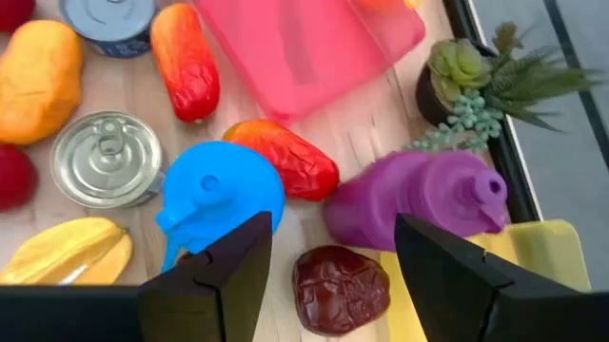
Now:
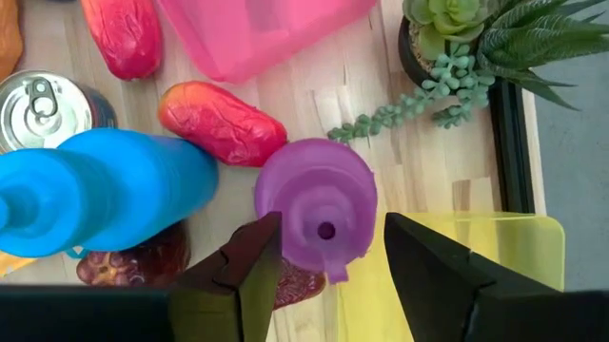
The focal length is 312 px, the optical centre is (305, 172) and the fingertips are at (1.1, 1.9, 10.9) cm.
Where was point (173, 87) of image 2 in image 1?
[237, 125]
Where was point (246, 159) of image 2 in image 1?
[307, 191]
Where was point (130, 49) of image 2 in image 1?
[199, 93]
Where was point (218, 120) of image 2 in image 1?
[285, 153]
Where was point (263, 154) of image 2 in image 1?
[323, 185]
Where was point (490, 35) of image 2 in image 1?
[497, 81]
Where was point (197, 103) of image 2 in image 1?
[265, 137]
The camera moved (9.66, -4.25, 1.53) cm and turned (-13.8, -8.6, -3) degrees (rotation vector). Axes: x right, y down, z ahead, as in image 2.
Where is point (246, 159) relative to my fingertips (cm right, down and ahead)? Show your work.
In image 1: (307, 191)
Lens distortion: small
Corrected for the turn = (307, 191) rotated by (13.8, 8.6, 3) degrees = (356, 116)
Disparity in x = 356 - 246 = 110 px
Pixels from centre = 356 - 305 = 51 px
Depth = (focal length * move right - pixels from centre * move ahead) / disparity = (312 * 9.66 - 51 * 1.53) / 110 = (3013.92 - 78.03) / 110 = 2935.89 / 110 = 26.7 cm
Right of the camera = (x - centre x) * depth / focal length = (246 - 305) * 26.7 / 312 = -5.0 cm
Down from the camera = (y - centre y) * depth / focal length = (159 - 172) * 26.7 / 312 = -1.1 cm
From the fingertips = (right, down, depth) - fingertips = (-5.0, -1.1, 26.7) - (1.1, 1.9, 10.9) = (-6.1, -3.0, 15.8) cm
Would closing now pinch that exact spot? no
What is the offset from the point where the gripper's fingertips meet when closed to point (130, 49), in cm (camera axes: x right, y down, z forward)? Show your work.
In image 1: (199, 93)
Lens distortion: small
Corrected for the turn = (199, 93) rotated by (13.8, 8.6, 3) degrees = (248, 6)
Disparity in x = 248 - 130 = 118 px
Pixels from centre = 248 - 305 = -57 px
Depth = (focal length * move right - pixels from centre * move ahead) / disparity = (312 * 9.66 - (-57) * 1.53) / 118 = (3013.92 - (-87.21)) / 118 = 3101.13 / 118 = 26.3 cm
Right of the camera: about -14.9 cm
Down from the camera: about -10.5 cm
From the fingertips = (right, down, depth) - fingertips = (-14.9, -10.5, 26.3) - (1.1, 1.9, 10.9) = (-16.0, -12.4, 15.4) cm
Would closing now pinch that exact spot? no
